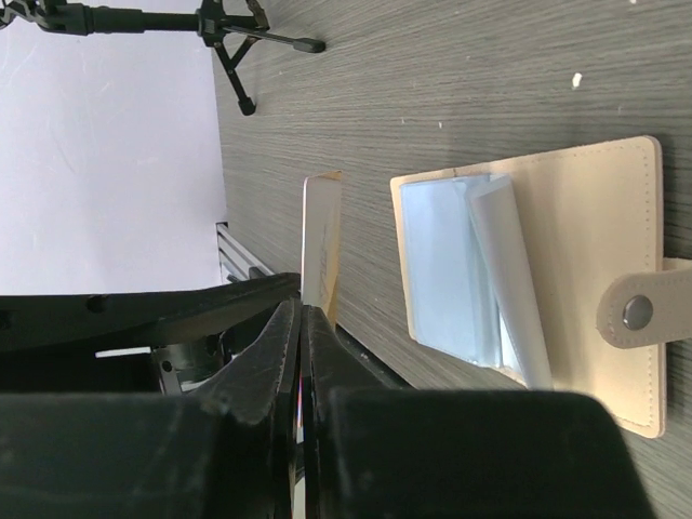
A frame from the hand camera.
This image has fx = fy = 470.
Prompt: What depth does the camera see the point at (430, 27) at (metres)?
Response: 0.247 m

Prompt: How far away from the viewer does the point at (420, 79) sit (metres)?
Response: 0.262 m

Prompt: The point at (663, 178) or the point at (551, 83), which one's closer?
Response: the point at (663, 178)

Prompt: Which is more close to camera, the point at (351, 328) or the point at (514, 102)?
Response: the point at (514, 102)

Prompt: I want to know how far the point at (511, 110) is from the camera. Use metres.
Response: 0.211 m

